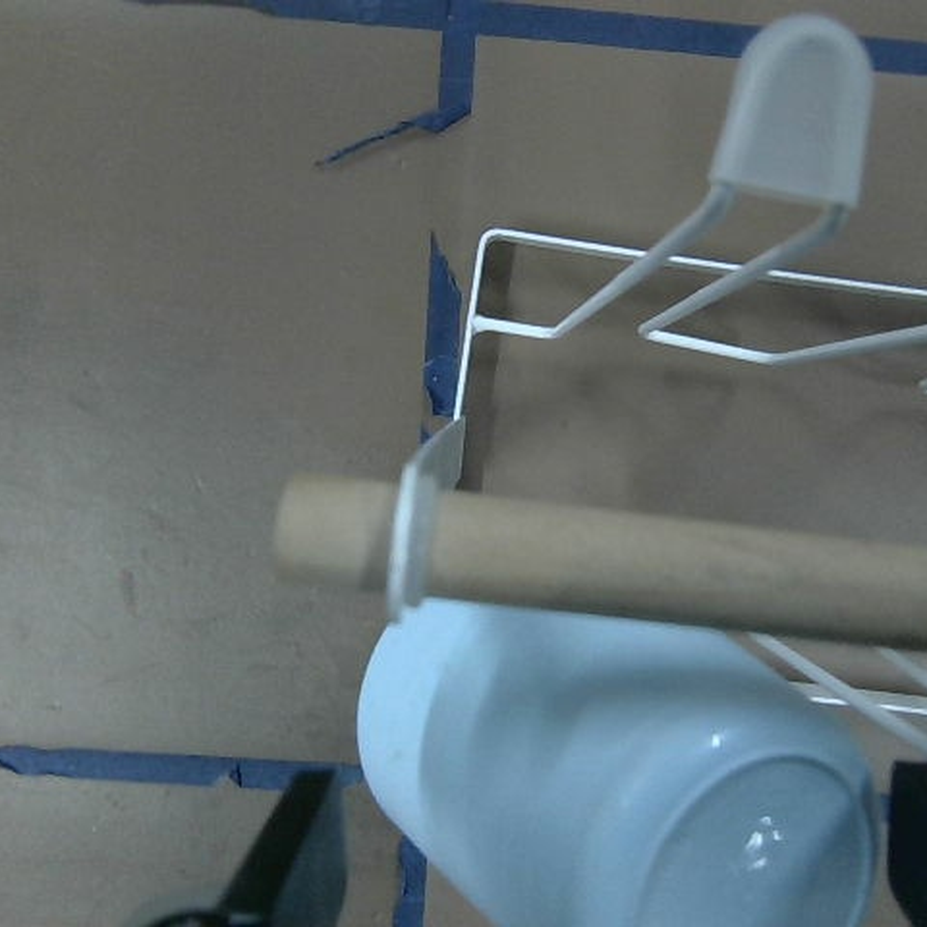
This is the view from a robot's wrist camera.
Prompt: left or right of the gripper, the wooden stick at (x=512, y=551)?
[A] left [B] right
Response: A

